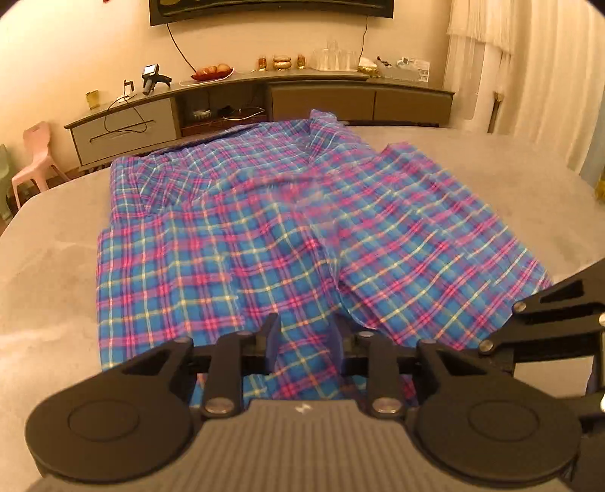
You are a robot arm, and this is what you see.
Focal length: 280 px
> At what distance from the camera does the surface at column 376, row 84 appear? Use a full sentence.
Seen from the camera, the surface at column 376, row 84 lies at a depth of 1.43 m.
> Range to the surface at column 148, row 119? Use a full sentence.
Relative to the camera, the surface at column 148, row 119 sits at a depth of 1.16 m.
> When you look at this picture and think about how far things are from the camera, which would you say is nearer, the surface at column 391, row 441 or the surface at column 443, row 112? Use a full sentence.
Of the surface at column 391, row 441 and the surface at column 443, row 112, nearest the camera position is the surface at column 391, row 441.
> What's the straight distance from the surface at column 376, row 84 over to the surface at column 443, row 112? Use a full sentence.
The estimated distance from the surface at column 443, row 112 to the surface at column 376, row 84 is 0.57 m.
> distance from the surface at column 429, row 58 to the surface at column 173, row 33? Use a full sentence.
Measured in 3D, the distance from the surface at column 429, row 58 to the surface at column 173, row 33 is 1.84 m.
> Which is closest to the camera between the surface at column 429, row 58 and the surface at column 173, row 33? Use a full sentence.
Depth-wise, of the surface at column 429, row 58 and the surface at column 173, row 33, the nearer is the surface at column 173, row 33.
